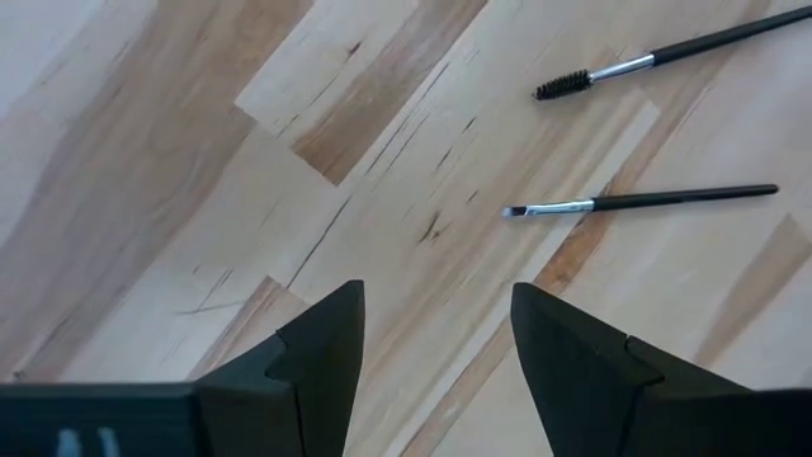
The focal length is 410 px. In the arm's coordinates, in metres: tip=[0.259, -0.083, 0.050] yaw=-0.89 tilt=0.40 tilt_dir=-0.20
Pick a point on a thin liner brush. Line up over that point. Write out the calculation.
Thin liner brush: at (641, 201)
Where the gripper would land: (395, 270)
Offset right in the picture ≈ 0.108 m
Offset up in the picture ≈ 0.026 m
Picture right, in the arm's axes = (cos(yaw), sin(yaw)) = (cos(-0.89), sin(-0.89)) = (0.629, -0.777)
Picture up, in the arm's axes = (-sin(yaw), cos(yaw)) = (0.777, 0.629)
Move = offset right · picture right + offset up · picture up = 0.108 · (0.629, -0.777) + 0.026 · (0.777, 0.629) = (0.088, -0.068) m
Target = tip + move = (0.259, -0.083) + (0.088, -0.068) = (0.347, -0.151) m
Length of the move = √(0.088² + (-0.068)²) = 0.111 m
Lined up before moving (within 0.02 m)? 0.111 ≥ 0.02, so no
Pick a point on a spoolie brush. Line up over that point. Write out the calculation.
Spoolie brush: at (660, 57)
Where the gripper would land: (395, 270)
Offset right in the picture ≈ 0.111 m
Offset up in the picture ≈ 0.085 m
Picture right, in the arm's axes = (cos(yaw), sin(yaw)) = (cos(-0.89), sin(-0.89)) = (0.629, -0.777)
Picture up, in the arm's axes = (-sin(yaw), cos(yaw)) = (0.777, 0.629)
Move = offset right · picture right + offset up · picture up = 0.111 · (0.629, -0.777) + 0.085 · (0.777, 0.629) = (0.136, -0.033) m
Target = tip + move = (0.259, -0.083) + (0.136, -0.033) = (0.395, -0.116) m
Length of the move = √(0.136² + (-0.033)²) = 0.140 m
Lined up before moving (within 0.02 m)? 0.140 ≥ 0.02, so no
